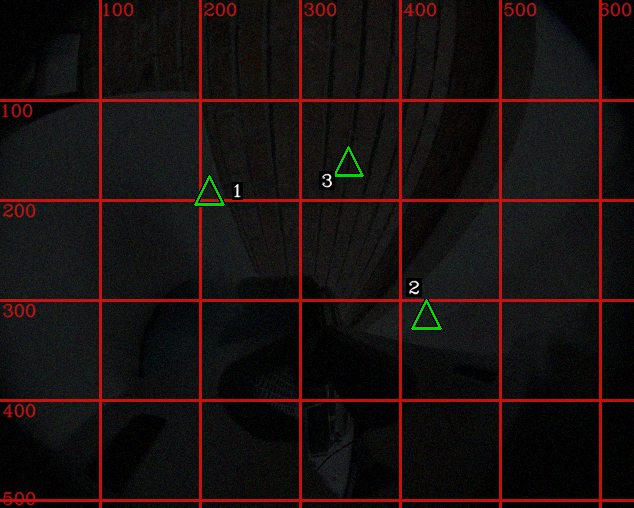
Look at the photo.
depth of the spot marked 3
31.9 centimetres
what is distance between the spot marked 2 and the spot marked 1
149.7 centimetres
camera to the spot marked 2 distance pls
100.6 centimetres
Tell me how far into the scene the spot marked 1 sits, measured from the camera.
26.2 centimetres
